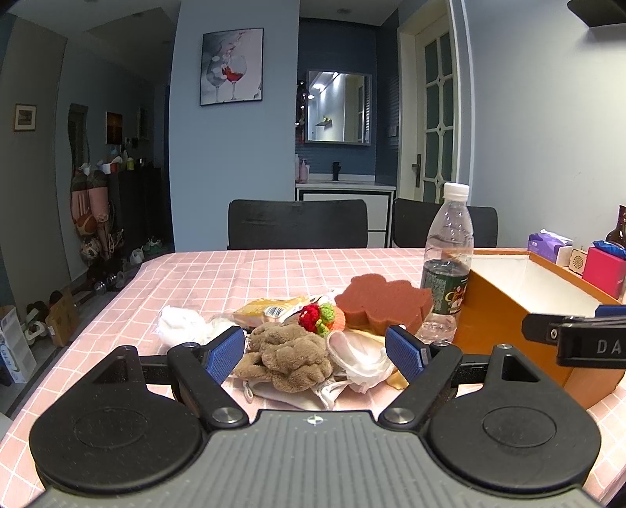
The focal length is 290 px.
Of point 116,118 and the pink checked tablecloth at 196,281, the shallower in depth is the pink checked tablecloth at 196,281.
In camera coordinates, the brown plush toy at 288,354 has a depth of 11.0 in.
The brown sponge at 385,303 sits 14.1 in from the camera.
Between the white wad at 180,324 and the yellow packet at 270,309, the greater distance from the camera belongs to the yellow packet.
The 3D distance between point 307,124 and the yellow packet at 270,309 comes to 94.0 in.
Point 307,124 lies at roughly 95.4 in from the camera.
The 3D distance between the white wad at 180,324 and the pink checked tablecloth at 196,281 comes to 10.8 in.
